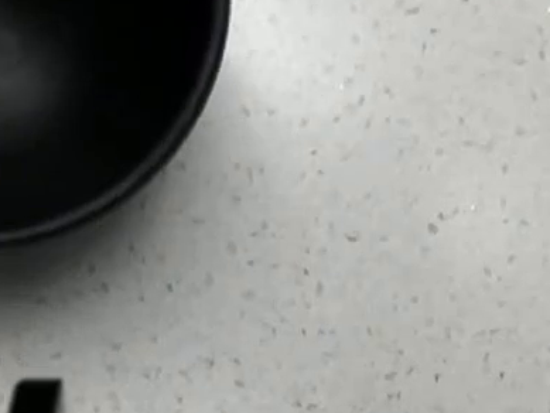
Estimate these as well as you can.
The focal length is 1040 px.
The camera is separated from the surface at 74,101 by 12 in.
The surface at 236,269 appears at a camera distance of 12 in.
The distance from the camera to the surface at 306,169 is 12 in.
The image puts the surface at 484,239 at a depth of 12 in.
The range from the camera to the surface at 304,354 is 12 in.
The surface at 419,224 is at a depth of 12 in.
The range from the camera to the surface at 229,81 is 12 in.
